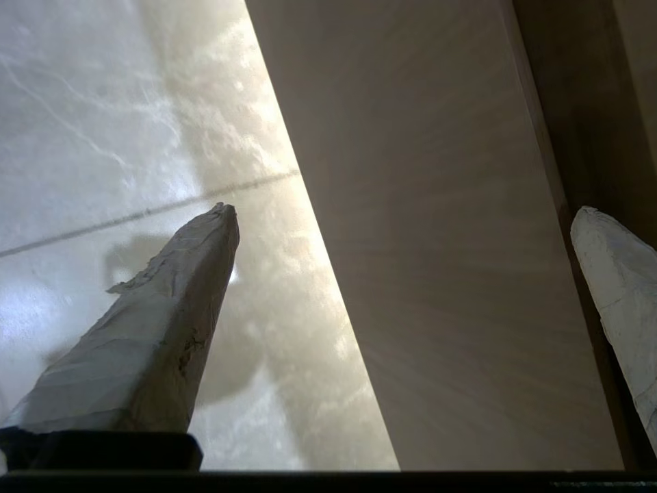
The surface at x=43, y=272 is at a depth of 20 in.
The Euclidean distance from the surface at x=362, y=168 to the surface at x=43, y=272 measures 17 in.
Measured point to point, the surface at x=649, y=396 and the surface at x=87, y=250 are 22 in apart.
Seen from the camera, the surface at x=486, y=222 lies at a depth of 6 in.
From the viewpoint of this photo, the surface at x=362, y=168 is 9 in away.
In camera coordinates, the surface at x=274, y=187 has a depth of 23 in.
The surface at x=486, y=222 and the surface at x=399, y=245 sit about 3 in from each other.
